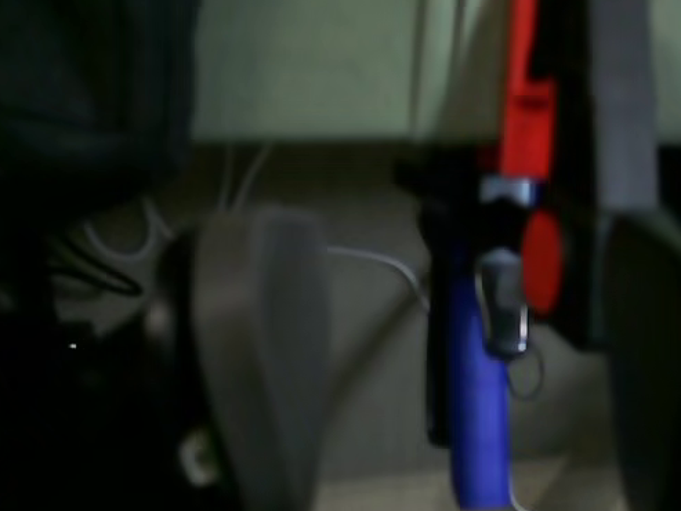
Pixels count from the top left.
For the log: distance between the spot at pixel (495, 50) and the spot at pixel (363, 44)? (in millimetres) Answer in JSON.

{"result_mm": 29}

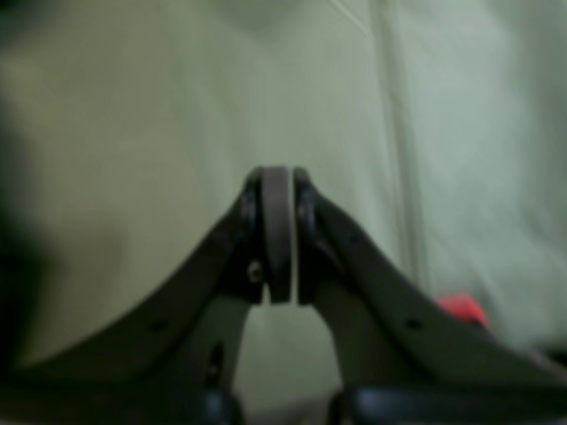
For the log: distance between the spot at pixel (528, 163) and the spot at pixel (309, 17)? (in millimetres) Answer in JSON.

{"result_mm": 200}

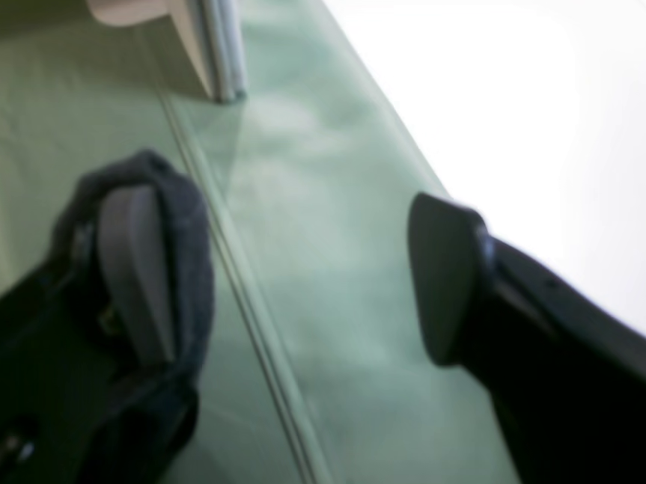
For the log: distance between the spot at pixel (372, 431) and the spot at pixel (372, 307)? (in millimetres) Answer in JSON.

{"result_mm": 73}

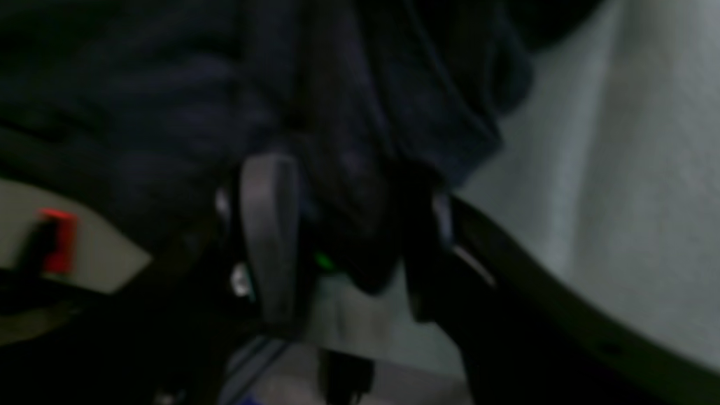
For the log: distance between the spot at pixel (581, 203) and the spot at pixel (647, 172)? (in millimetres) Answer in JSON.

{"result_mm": 23}

